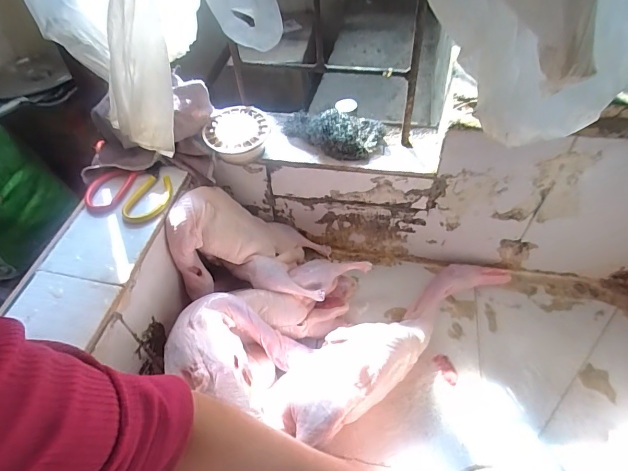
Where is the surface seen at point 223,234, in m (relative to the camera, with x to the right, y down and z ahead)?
(-0.130, -0.001, 0.568)

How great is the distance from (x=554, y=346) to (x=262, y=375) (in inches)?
17.56

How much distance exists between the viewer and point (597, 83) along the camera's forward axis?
25.1 cm

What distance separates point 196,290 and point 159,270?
83 mm

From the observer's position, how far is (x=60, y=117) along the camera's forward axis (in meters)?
1.138

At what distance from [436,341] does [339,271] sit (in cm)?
19.1

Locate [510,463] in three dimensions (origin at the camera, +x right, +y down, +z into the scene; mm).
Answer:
(259, 301, 522)

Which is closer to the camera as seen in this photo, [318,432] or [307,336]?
[318,432]

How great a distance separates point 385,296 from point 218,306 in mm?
283

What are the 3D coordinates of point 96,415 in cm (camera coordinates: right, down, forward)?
(-12.4, 10.3, 22.6)

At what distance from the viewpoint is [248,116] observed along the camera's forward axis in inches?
22.73

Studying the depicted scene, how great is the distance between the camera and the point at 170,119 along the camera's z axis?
1.419ft

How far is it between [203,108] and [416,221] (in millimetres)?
362

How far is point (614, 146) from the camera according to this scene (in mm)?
479

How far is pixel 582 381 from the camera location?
57.5 centimetres

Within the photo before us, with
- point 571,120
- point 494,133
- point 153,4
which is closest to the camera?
point 571,120

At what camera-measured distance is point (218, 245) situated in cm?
56.7

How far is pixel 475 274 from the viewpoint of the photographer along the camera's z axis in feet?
2.152

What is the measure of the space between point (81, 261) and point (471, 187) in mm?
513

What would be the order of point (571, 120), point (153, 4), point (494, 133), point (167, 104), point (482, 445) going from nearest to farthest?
1. point (571, 120)
2. point (494, 133)
3. point (153, 4)
4. point (167, 104)
5. point (482, 445)

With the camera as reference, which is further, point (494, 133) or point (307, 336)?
point (307, 336)

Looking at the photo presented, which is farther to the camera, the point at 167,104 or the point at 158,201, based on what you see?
the point at 158,201

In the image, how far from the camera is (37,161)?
1.233 m
